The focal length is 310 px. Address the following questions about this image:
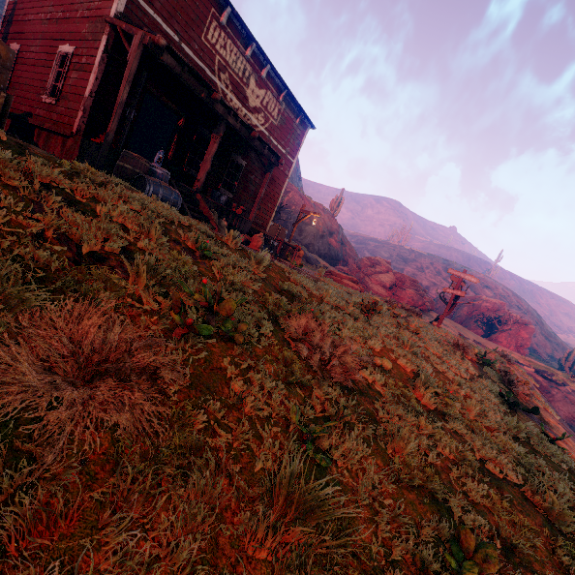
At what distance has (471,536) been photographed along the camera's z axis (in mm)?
2253

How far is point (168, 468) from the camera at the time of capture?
1.88m

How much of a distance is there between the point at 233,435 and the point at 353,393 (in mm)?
1824

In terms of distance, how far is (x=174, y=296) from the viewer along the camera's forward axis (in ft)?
8.85

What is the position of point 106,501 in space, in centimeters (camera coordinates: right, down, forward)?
(-90, 108, 152)

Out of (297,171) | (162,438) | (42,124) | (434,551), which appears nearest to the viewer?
(162,438)

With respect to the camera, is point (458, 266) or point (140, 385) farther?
point (458, 266)

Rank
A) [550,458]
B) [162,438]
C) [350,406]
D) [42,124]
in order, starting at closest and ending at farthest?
[162,438] < [350,406] < [550,458] < [42,124]

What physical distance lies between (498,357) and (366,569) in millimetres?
15461

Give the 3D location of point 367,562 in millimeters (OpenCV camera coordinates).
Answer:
(526, 1817, 2014)

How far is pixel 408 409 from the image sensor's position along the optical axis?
178 inches

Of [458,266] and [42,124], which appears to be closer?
[42,124]

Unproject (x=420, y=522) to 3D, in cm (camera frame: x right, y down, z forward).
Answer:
(109, 193, 252)

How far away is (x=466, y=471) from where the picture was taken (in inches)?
147

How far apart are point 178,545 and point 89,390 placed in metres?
0.96

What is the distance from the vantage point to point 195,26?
32.8ft

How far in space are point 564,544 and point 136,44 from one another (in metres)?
11.5

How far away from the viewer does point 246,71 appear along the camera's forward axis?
40.1 feet

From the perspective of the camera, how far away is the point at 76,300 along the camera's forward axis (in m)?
2.65

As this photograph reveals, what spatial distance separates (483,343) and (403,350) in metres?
30.2

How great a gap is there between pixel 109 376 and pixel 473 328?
44985 mm

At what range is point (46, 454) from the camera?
1393mm

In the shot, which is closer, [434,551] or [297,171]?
[434,551]
